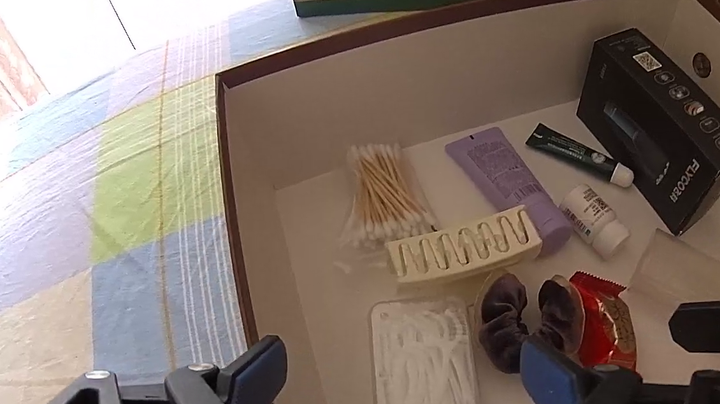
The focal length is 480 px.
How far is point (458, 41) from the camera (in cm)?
28.4
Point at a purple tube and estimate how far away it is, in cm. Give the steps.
Location: (485, 155)
Edges: (493, 205), (531, 171)
Apparent size = sqrt((531 - 493)^2 + (205 - 171)^2) = 51 px
True size: about 3.5 cm
Depth = focal length * true size / apparent size = 480 * 3.5 / 51 = 32.9 cm
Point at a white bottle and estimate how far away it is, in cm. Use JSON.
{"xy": [589, 212], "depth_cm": 29.1}
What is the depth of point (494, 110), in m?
0.35
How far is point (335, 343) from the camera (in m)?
0.28
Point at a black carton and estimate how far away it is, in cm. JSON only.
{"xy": [648, 115], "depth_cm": 27.9}
